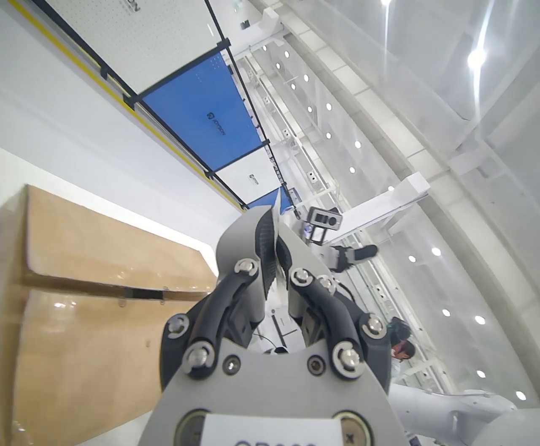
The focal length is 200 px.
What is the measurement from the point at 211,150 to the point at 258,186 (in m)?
1.271

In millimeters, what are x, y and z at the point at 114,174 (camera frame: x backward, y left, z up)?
(-1362, 1128, 341)

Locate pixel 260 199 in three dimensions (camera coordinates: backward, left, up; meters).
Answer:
(-4.314, 0.308, 0.509)

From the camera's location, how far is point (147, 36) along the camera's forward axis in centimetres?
153.0

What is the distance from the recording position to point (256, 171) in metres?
3.502

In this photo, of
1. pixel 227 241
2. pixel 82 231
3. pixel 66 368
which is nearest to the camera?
pixel 227 241

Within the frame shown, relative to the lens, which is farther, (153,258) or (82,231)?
(153,258)

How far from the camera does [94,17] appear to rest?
1.290 metres

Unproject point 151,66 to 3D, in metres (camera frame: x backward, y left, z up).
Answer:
(-1.719, 1.127, 1.406)

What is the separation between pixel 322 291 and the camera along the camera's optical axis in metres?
0.081

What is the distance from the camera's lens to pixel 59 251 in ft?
0.564

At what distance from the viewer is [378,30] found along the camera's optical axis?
14.028 ft

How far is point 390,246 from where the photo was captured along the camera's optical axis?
6.573 metres

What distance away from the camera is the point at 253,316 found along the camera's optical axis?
92mm

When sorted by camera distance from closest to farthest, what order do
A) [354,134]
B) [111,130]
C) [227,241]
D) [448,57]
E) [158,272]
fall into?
1. [227,241]
2. [158,272]
3. [111,130]
4. [448,57]
5. [354,134]

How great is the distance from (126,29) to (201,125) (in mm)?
1061

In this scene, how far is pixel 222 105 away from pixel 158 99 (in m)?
0.662

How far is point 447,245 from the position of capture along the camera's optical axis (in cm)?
467.8

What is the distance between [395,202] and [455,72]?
2.652 metres

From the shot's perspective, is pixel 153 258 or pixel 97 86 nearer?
pixel 153 258

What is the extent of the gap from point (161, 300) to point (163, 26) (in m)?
2.238

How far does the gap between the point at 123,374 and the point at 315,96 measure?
790.4cm

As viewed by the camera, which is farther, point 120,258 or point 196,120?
point 196,120
